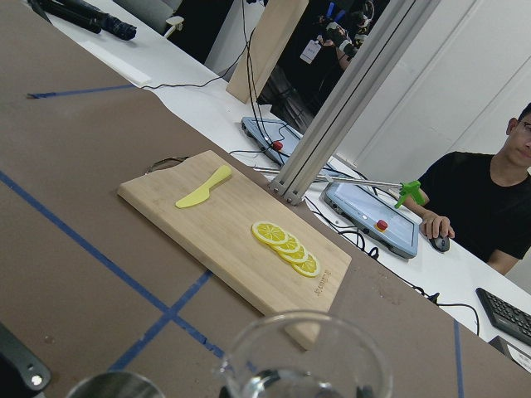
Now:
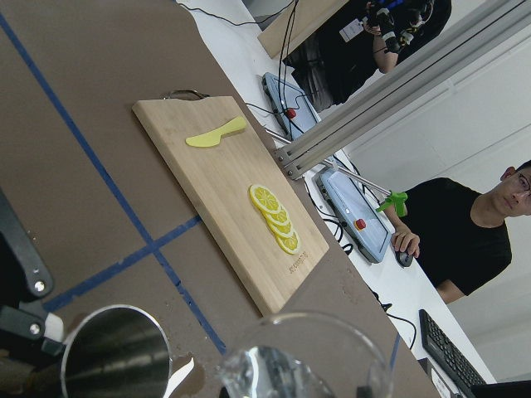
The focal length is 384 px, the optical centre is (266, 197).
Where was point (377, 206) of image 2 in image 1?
[394, 203]
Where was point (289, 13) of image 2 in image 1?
[246, 58]
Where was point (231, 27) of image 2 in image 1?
[198, 90]
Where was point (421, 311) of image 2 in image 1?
[478, 290]
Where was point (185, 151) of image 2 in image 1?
[177, 214]
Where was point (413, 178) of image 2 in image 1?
[425, 163]
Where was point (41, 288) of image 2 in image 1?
[38, 381]
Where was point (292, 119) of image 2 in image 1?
[281, 150]
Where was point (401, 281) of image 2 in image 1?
[445, 267]
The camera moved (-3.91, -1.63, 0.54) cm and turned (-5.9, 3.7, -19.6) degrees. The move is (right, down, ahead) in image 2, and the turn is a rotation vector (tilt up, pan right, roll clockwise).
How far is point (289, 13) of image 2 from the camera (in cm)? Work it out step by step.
In image 1: (246, 58)
Lens distortion: small
Corrected for the turn = (246, 58) rotated by (5.9, -3.7, 19.6) degrees = (277, 9)
Disparity in x = 277 - 289 = -12 px
Pixels from centre = 277 - 266 = 11 px
Depth = (focal length * move right - pixels from centre * move ahead) / disparity = (384 * (-3.91) - 11 * 0.54) / (-12) = (-1501.44 - 5.94) / (-12) = -1507.38 / (-12) = 125.6 cm
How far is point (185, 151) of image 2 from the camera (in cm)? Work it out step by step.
In image 1: (177, 214)
Lens distortion: small
Corrected for the turn = (177, 214) rotated by (5.9, -3.7, 19.6) degrees = (157, 139)
Disparity in x = 157 - 185 = -28 px
Pixels from centre = 157 - 266 = -109 px
Depth = (focal length * move right - pixels from centre * move ahead) / disparity = (384 * (-3.91) - (-109) * 0.54) / (-28) = (-1501.44 - (-58.86)) / (-28) = -1442.58 / (-28) = 51.5 cm
